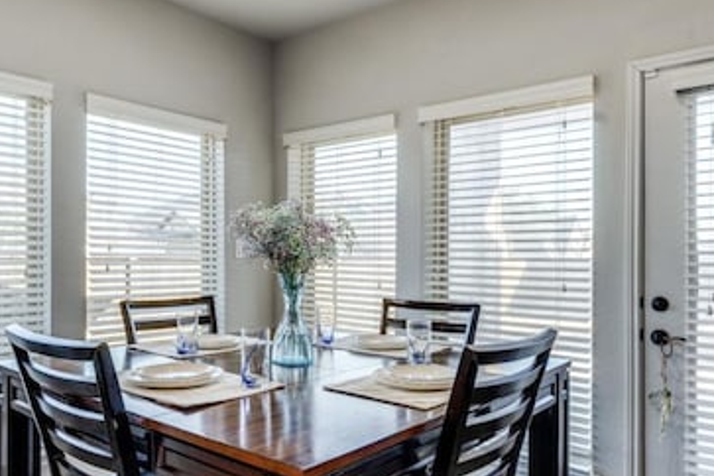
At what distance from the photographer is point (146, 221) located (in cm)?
319

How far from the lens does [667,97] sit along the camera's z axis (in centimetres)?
256

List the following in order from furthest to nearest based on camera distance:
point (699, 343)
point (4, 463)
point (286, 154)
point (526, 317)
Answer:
point (286, 154) → point (526, 317) → point (699, 343) → point (4, 463)

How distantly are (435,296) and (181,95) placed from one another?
186 centimetres

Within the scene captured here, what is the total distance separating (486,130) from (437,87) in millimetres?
380

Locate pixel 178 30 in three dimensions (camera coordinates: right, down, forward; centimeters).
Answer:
(-105, -120, 338)

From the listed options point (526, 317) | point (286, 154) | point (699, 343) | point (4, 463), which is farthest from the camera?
point (286, 154)

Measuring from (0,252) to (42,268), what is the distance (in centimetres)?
20

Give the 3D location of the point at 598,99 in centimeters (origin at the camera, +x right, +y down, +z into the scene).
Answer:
(107, -61, 272)

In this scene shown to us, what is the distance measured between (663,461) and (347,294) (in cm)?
184

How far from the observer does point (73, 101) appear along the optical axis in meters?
2.87

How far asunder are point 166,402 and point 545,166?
2.12m

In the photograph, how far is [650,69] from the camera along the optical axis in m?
2.59

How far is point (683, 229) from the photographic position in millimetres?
2499

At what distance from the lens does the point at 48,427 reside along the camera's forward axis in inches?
55.4

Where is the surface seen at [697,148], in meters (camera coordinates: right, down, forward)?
(1.37, -0.36, 2.50)

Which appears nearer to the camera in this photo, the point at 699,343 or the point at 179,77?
the point at 699,343

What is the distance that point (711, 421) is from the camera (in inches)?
95.2

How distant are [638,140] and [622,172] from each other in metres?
0.14

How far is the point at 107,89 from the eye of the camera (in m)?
3.01

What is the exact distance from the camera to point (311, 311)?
378cm

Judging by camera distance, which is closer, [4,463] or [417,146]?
[4,463]

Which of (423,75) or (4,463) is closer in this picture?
(4,463)
